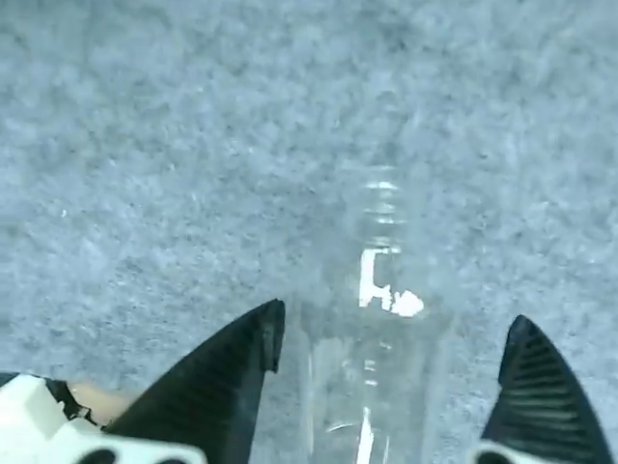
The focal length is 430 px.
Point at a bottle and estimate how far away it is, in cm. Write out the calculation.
Location: (374, 352)
Edges: (298, 314), (454, 314)
Size in pixels = 454 - 298 = 156 px
Actual size ≈ 5.1 cm
Depth = focal length · actual size / size in pixels = 430 · 5.1 / 156 = 14.1 cm
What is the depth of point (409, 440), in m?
0.168
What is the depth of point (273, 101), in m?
0.114
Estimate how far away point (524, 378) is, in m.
0.092
